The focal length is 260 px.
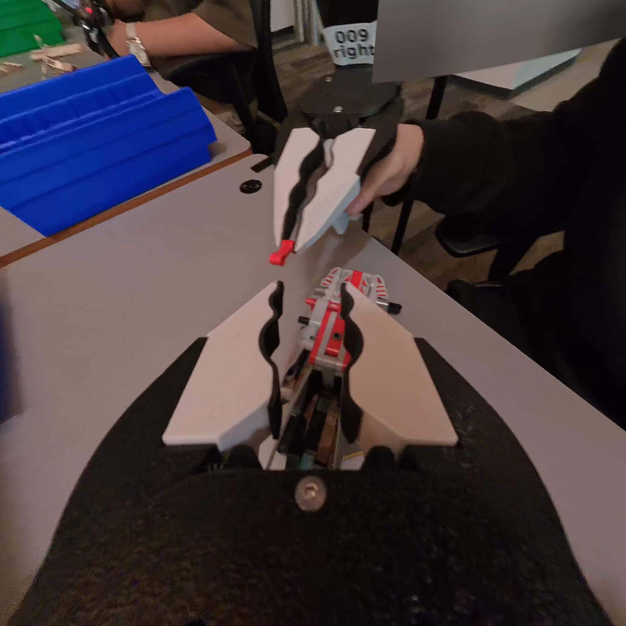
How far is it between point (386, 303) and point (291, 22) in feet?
13.966

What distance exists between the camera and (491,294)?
0.372 meters

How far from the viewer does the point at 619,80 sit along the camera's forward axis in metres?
0.222

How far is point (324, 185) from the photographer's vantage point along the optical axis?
0.577 feet

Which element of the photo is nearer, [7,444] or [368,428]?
[368,428]

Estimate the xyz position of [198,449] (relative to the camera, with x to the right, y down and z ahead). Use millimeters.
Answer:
(-27, 32, 61)

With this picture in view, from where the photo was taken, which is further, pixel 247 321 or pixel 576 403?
pixel 576 403

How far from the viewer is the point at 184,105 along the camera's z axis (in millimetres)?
363

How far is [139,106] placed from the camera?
0.330m

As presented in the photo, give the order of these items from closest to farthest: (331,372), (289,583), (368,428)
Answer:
(289,583) < (368,428) < (331,372)

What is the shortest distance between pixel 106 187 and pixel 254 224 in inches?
8.72

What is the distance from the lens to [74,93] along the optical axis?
0.424 m

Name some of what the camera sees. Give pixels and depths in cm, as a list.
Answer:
- grey table (135, 305): 30.0 cm

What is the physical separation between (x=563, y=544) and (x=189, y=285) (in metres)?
0.333

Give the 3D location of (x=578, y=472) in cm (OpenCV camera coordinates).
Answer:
(19.7, 11.8, 19.4)

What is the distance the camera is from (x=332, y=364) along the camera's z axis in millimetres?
153

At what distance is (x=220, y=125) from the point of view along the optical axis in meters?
0.507

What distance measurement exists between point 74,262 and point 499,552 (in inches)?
18.26
